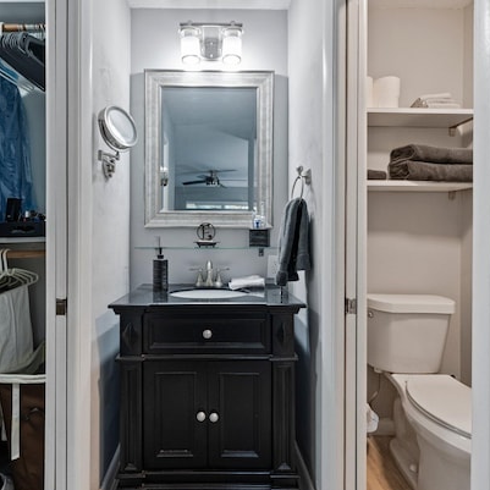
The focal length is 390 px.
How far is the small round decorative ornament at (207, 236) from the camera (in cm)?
234.6
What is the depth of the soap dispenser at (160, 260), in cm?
207.8
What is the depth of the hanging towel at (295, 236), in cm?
176.4
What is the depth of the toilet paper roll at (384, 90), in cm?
213.1
